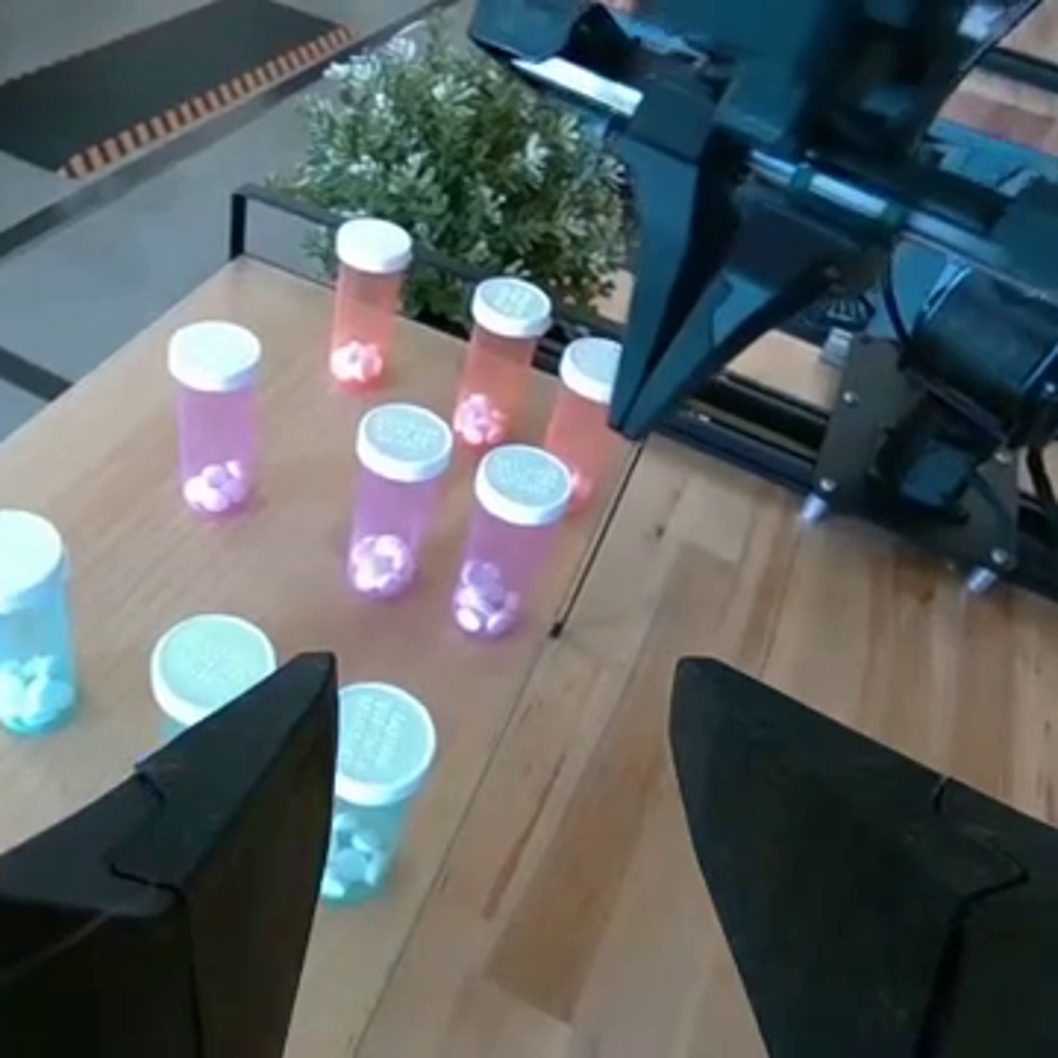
[request] Seen from the wrist camera, is moving the white cap located at x=1, y=553 toward the pink white-capped bottle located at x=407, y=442 a move to the right or to the left?
[reply] right
[request] If the gripper fingers can only open to 0.04 m, is the pink white-capped bottle narrow enough to fit between them? Answer yes or no.
[reply] yes
